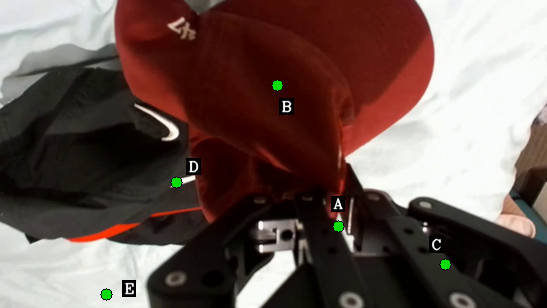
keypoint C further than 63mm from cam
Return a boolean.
true
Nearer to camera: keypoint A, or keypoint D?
keypoint A
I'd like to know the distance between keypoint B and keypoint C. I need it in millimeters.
94mm
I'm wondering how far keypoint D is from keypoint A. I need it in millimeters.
267mm
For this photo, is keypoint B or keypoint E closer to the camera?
keypoint B
